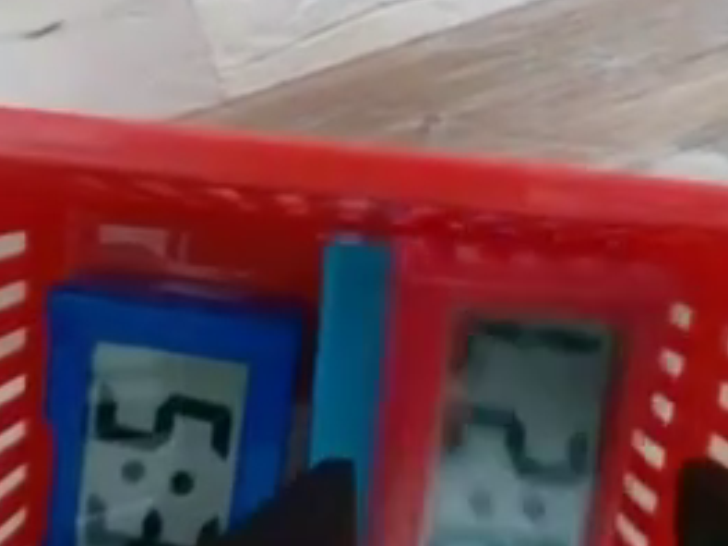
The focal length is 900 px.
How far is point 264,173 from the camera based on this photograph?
84 millimetres

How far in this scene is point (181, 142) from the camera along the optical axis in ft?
0.273

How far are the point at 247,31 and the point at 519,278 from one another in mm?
60

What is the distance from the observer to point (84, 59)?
0.140m

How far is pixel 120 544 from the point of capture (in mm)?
126

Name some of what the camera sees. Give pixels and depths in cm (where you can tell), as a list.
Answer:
- red block (505, 478)
- blue block (156, 439): 12.4 cm

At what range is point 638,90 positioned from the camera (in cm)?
13.9

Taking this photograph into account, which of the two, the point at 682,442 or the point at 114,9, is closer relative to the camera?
the point at 682,442

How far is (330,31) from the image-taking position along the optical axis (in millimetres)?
138

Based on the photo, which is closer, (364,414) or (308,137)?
(364,414)

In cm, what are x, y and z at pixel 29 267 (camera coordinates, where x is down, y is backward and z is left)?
(-0.1, -12.6, 4.5)

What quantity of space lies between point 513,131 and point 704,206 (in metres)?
0.059

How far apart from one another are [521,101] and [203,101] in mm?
49

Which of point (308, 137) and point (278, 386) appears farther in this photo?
point (308, 137)

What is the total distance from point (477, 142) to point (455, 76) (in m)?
0.011

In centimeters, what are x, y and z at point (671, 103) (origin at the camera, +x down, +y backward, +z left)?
(-2.6, -13.9, -4.8)

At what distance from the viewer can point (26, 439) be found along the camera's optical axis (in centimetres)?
12.8

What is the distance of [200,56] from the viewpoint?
0.457 ft
